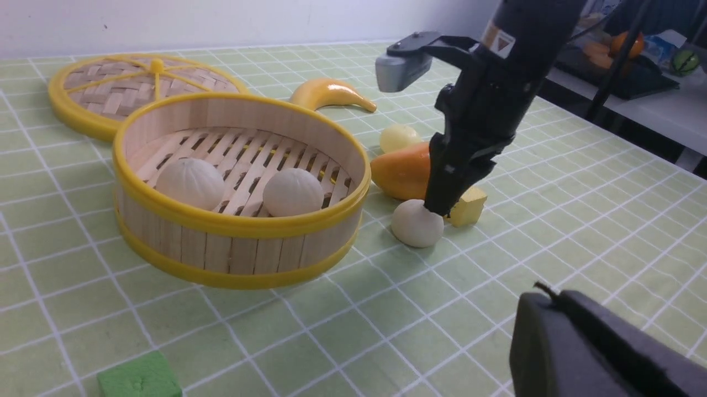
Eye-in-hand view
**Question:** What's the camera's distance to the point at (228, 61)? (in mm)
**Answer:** Roughly 776 mm from the viewpoint.

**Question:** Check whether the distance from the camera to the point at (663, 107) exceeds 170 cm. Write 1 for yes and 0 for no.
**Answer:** 0

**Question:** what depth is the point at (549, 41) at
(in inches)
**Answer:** It's roughly 14.0 in from the lens.

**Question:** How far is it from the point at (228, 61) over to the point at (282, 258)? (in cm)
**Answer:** approx 49.1 cm

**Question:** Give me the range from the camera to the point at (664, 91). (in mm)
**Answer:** Roughly 1186 mm.

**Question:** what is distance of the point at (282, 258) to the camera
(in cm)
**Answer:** It's roughly 38.7 cm from the lens.

